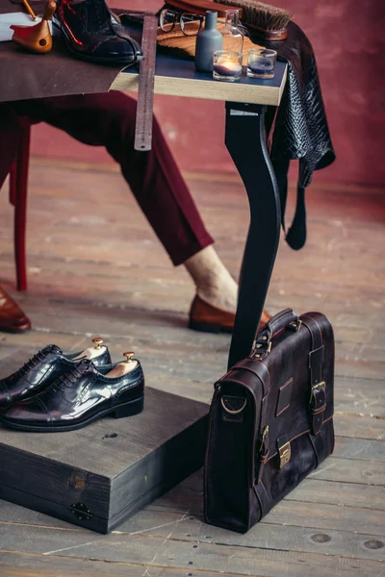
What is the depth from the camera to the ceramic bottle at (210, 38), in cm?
327.4
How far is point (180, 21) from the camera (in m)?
3.53
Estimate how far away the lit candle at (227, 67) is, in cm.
322.8
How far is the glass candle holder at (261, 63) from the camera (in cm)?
325.8
